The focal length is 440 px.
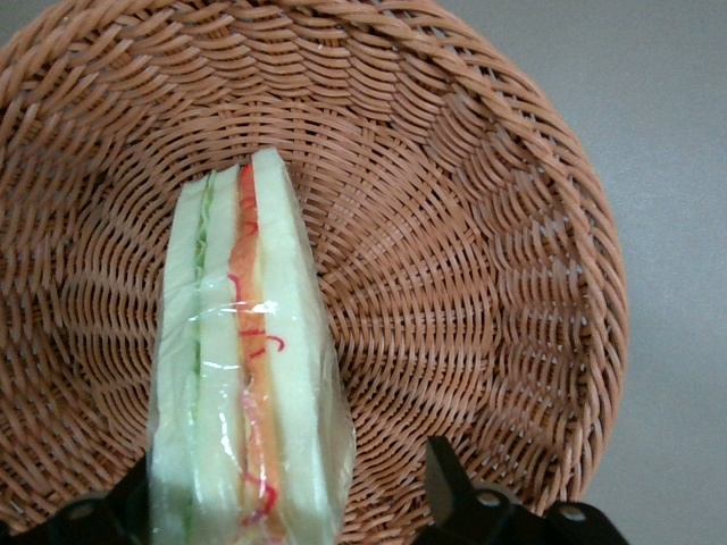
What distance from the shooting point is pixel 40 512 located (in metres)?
0.20

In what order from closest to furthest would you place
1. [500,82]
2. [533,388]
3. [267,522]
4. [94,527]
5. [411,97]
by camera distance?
[94,527]
[267,522]
[500,82]
[411,97]
[533,388]

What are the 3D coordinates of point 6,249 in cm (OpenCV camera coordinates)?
(-15.9, -1.3, 19.3)

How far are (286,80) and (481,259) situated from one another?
0.12 metres

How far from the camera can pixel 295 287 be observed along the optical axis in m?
0.14

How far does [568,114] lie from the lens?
20.8cm

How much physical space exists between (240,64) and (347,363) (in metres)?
0.14

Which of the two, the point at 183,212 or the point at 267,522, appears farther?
the point at 183,212

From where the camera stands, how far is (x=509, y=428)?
0.681ft

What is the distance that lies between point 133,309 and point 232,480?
131 mm

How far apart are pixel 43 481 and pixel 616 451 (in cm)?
29.2

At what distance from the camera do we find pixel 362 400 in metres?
0.22

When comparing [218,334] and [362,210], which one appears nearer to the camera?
[218,334]

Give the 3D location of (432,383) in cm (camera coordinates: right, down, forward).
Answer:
(3.2, 5.2, 21.8)

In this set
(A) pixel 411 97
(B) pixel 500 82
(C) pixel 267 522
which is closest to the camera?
(C) pixel 267 522

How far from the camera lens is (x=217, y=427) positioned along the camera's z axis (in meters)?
0.12

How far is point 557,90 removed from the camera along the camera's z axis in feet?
0.68

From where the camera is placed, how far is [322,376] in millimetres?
145

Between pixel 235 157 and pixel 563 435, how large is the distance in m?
0.19

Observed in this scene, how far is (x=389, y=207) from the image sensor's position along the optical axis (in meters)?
0.20

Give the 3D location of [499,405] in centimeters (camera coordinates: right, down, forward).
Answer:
(6.5, 6.2, 21.5)

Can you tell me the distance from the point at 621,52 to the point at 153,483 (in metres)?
0.25
